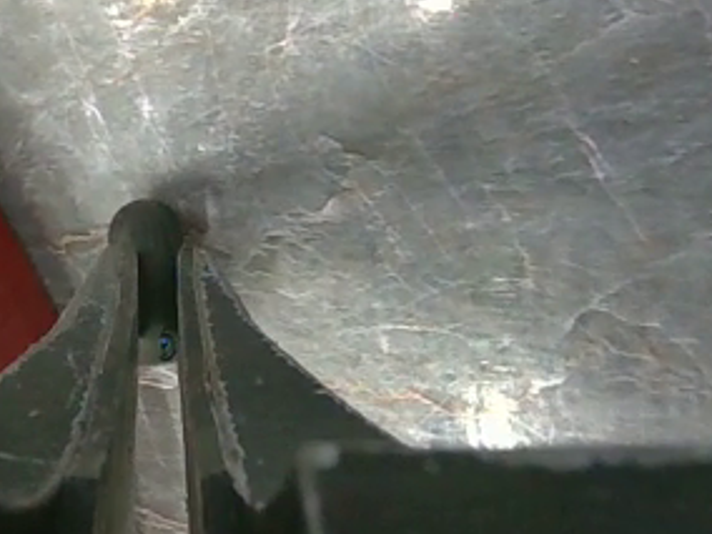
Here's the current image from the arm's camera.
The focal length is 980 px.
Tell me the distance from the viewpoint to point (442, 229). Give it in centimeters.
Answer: About 14.2 cm.
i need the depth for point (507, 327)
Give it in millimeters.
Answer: About 145 mm.
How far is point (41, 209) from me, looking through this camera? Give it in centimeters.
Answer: About 18.0 cm.
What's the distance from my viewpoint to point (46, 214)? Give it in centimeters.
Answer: About 18.0 cm.
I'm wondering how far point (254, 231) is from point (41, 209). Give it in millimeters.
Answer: About 49 mm.
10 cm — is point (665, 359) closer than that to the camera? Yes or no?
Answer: No.
